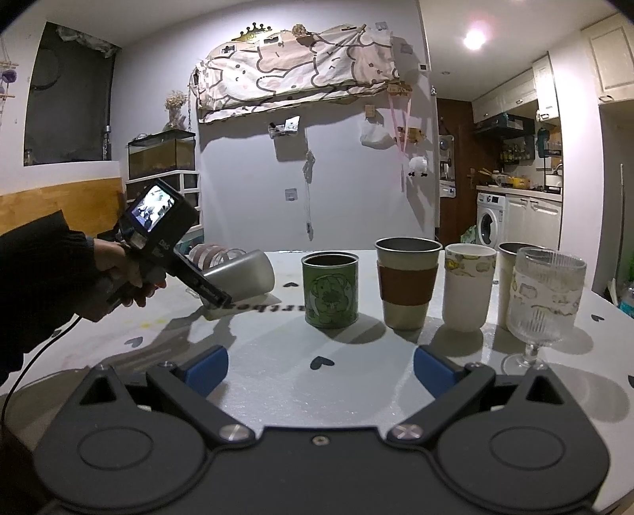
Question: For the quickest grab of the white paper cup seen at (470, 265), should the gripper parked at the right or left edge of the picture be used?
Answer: right

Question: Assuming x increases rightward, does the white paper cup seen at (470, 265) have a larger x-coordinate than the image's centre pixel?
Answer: yes

